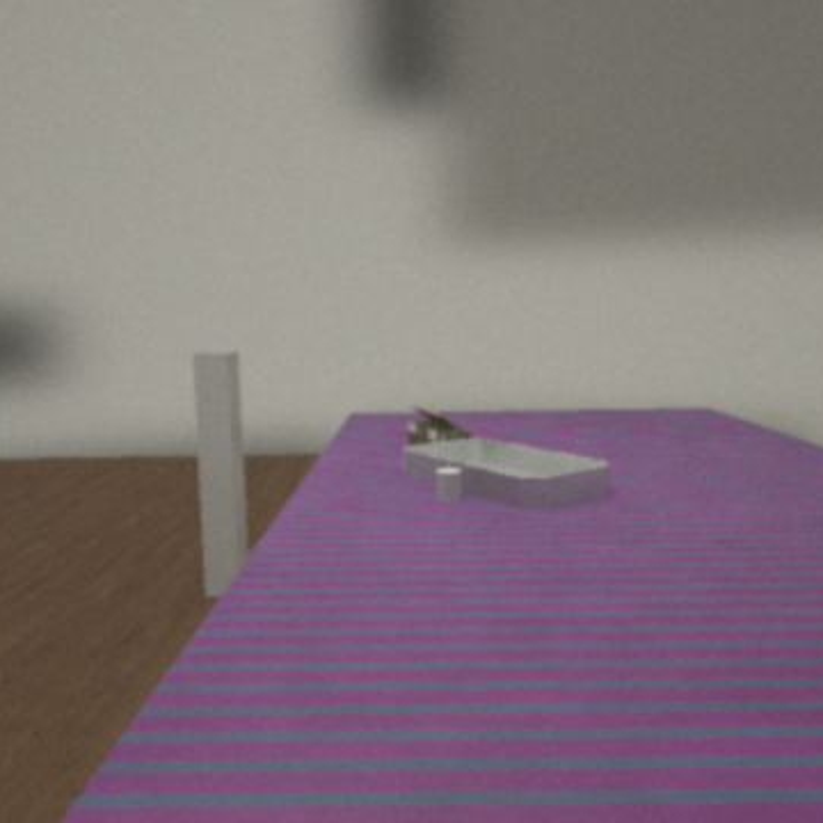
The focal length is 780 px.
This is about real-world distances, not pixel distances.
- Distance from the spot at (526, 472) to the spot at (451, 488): 16.6 centimetres
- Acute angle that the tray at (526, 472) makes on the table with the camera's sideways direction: 55°
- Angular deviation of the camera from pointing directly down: 83°
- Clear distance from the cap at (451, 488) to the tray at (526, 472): 1.4 centimetres
